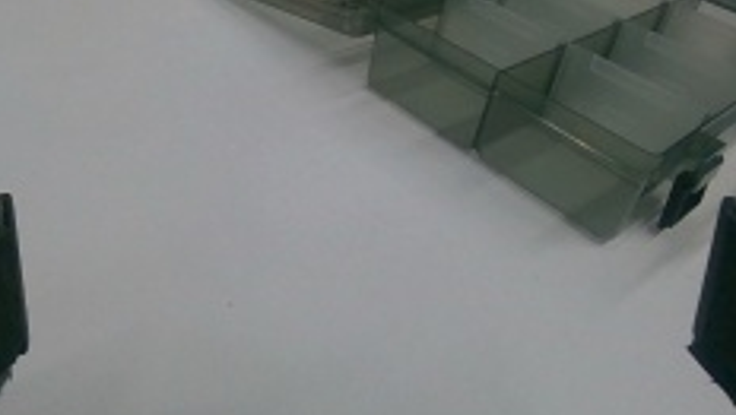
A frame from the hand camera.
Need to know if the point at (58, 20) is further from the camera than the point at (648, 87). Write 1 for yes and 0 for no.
1

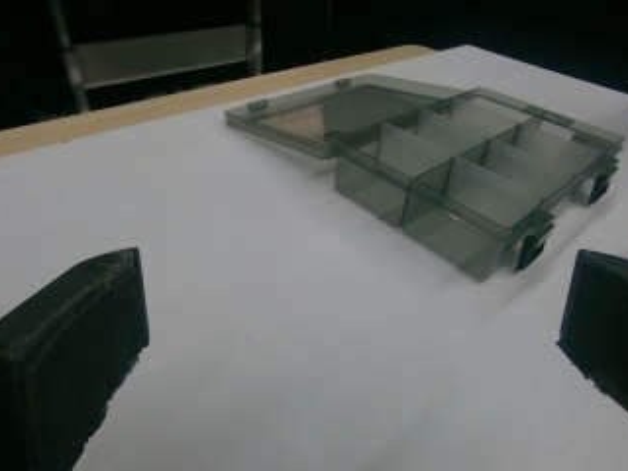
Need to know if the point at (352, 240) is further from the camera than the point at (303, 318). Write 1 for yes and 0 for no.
1

